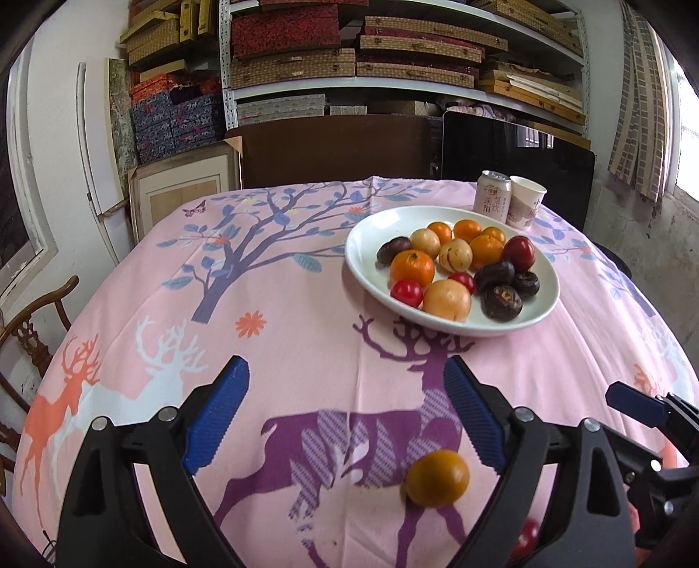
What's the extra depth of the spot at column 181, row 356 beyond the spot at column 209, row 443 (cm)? 14.3cm
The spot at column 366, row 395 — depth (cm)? 18.8cm
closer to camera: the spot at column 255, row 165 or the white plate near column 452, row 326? The white plate near column 452, row 326
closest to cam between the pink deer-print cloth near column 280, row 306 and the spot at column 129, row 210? The pink deer-print cloth near column 280, row 306
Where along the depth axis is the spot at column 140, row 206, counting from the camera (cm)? 100.6cm
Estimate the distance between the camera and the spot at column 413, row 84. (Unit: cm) 88.5cm
